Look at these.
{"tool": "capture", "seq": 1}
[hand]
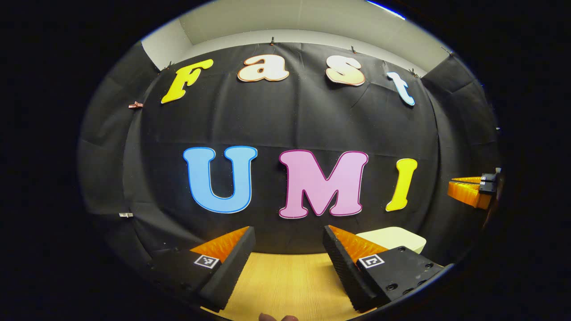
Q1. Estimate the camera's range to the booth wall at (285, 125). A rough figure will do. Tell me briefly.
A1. Roughly 508 mm.

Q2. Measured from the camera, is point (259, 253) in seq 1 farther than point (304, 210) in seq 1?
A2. yes

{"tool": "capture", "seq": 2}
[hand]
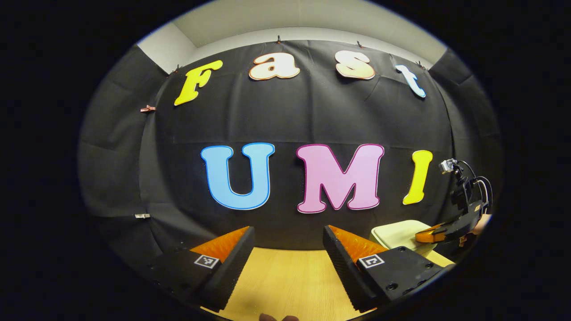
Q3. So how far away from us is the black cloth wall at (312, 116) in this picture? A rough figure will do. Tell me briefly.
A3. 503 mm, roughly.

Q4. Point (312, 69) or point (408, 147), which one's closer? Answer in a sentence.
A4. Point (408, 147) is nearer.

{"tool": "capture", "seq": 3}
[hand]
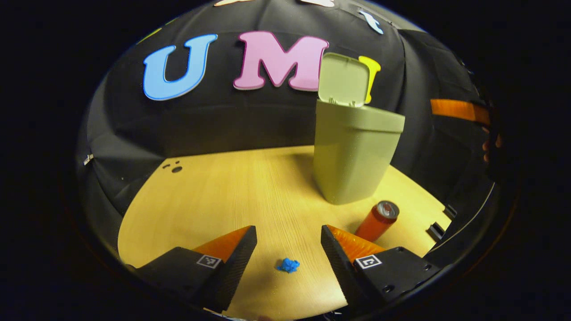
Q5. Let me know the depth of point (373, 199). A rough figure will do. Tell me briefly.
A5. Maybe 364 mm.

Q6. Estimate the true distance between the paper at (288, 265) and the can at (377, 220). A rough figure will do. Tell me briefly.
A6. Straight line: 180 mm.

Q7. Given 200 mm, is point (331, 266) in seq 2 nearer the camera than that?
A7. no

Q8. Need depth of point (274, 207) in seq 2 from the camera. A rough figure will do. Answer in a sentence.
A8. That's 529 mm.

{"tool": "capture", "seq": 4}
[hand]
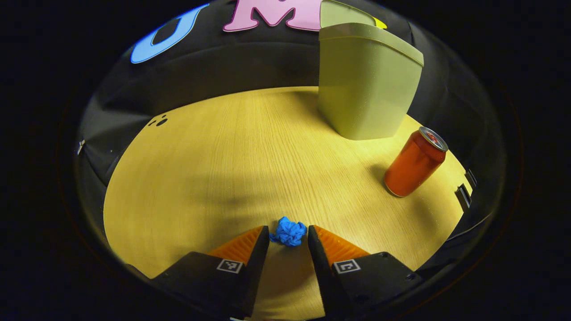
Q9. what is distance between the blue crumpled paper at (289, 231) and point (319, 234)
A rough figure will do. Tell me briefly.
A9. About 31 mm apart.

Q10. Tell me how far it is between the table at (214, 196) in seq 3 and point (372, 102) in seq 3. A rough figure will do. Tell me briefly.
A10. ~856 mm

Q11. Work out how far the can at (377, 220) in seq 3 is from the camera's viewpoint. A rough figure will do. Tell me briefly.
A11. 200 mm or so.

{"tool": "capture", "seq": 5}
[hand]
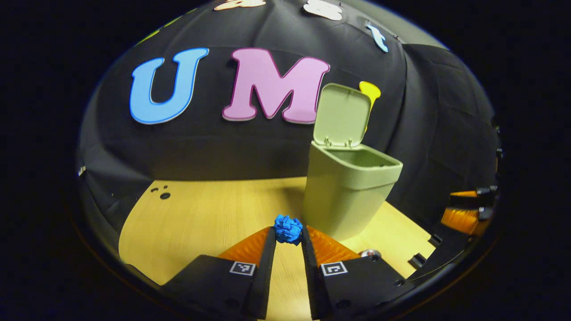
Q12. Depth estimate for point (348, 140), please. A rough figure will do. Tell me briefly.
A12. About 407 mm.

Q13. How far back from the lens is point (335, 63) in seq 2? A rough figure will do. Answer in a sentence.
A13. Point (335, 63) in seq 2 sits about 493 mm away.

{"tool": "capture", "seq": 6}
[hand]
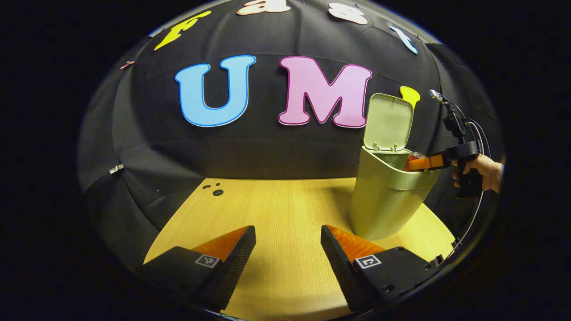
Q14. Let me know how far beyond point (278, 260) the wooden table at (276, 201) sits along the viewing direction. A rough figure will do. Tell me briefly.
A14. About 263 mm.

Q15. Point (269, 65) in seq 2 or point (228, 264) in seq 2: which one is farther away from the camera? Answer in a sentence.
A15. Point (269, 65) in seq 2, it's more distant.

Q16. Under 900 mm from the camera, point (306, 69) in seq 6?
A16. yes

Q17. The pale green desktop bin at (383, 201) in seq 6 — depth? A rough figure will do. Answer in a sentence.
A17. Its depth is about 269 mm.

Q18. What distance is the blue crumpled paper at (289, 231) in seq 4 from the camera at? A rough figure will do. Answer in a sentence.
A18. That's 129 mm.

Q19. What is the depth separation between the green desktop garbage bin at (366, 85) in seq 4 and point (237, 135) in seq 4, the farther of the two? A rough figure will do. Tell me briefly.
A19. About 101 mm further away.

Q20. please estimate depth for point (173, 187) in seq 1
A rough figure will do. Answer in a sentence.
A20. It's 494 mm away.

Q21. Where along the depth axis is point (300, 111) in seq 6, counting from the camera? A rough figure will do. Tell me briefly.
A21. 462 mm.

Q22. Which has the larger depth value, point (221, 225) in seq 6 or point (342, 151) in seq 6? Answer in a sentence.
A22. Point (342, 151) in seq 6 is further.

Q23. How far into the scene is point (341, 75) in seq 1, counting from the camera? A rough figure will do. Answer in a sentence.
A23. I'd estimate 515 mm.

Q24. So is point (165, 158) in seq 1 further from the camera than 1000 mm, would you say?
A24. no

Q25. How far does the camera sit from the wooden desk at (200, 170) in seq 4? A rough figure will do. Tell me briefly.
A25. 204 mm from the camera.

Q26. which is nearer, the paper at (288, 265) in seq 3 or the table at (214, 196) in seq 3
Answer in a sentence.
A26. Pretty sure it's the paper.

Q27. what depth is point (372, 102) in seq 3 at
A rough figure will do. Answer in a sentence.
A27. That's 598 mm.

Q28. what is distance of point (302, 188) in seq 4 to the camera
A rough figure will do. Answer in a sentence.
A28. I'd say 185 mm.

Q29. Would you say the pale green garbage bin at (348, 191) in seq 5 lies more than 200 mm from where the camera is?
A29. yes

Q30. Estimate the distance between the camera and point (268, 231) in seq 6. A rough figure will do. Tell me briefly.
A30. Close to 407 mm.

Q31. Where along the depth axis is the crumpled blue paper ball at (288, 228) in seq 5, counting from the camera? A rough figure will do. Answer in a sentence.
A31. The camera is 129 mm from the crumpled blue paper ball at (288, 228) in seq 5.

